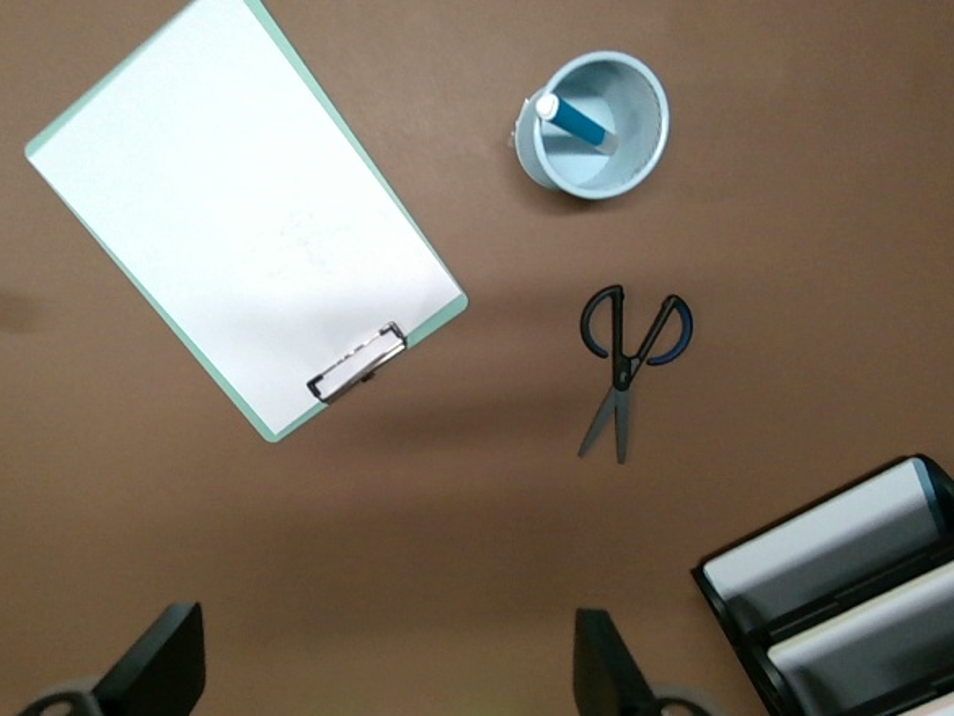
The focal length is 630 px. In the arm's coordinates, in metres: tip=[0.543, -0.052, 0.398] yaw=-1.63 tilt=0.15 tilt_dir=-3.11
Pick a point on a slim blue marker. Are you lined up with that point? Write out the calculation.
Slim blue marker: pixel (574, 119)
Going straight down, the gripper lands at: (412, 342)
Offset right in the picture ≈ 0.114 m
Offset up in the picture ≈ 0.166 m
Picture right, in the arm's axes = (cos(yaw), sin(yaw)) = (cos(-1.63), sin(-1.63)) = (-0.059, -0.998)
Picture up, in the arm's axes = (-sin(yaw), cos(yaw)) = (0.998, -0.059)
Move = offset right · picture right + offset up · picture up = 0.114 · (-0.059, -0.998) + 0.166 · (0.998, -0.059) = (0.159, -0.124) m
Goal = tip + move = (0.543, -0.052) + (0.159, -0.124) = (0.702, -0.176) m
Distance to move = √(0.159² + (-0.124)²) = 0.202 m
Lined up (within 0.02 m)? 0.202 ≥ 0.02, so no
